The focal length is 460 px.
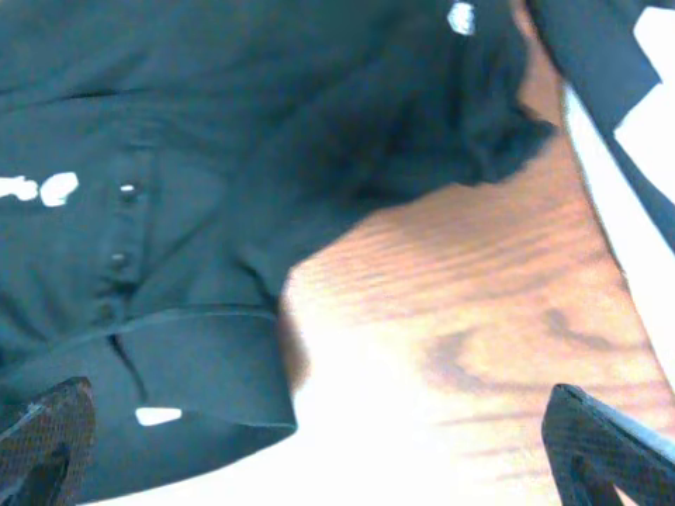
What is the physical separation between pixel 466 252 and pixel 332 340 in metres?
0.102

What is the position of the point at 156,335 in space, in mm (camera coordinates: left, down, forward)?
(110, 50, 274)

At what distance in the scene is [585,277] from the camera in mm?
294

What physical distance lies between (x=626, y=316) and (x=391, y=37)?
0.773ft

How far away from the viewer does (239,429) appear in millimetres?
271

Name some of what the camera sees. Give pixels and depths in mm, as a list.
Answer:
- shirt (153, 167): 299 mm

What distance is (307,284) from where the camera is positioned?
29.2 cm

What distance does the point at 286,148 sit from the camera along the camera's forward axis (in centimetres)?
30.1

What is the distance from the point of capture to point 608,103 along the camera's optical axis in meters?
0.280

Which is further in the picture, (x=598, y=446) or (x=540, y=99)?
(x=540, y=99)

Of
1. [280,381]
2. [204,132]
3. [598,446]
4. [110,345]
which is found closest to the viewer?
[598,446]

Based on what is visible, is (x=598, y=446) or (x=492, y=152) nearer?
(x=598, y=446)

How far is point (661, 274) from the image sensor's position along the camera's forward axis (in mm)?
275

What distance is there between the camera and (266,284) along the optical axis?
29.2cm

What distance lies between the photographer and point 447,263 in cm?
29.5

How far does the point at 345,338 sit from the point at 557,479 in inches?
7.86

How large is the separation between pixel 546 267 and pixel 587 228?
0.122ft

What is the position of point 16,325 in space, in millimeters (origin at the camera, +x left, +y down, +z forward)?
(209, 47, 286)
